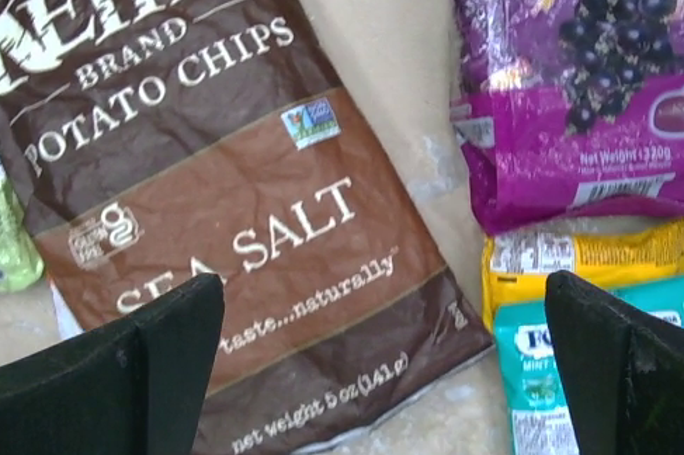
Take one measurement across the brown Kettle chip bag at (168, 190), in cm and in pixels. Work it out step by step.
True size ≈ 15.9 cm
Endpoints: (42, 258), (348, 95)
Size in pixels = √((348 − 42)² + (258 − 95)²) = 347 px
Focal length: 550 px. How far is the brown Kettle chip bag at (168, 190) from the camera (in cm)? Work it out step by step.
Depth = focal length × true size / size in pixels = 550 × 15.9 / 347 = 25.2 cm
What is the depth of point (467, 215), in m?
0.302
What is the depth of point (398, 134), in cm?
29.8
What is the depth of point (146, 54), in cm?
24.7
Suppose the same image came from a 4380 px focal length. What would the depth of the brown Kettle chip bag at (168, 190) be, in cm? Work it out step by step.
Depth = focal length × true size / size in pixels = 4380 × 15.9 / 347 = 200.7 cm
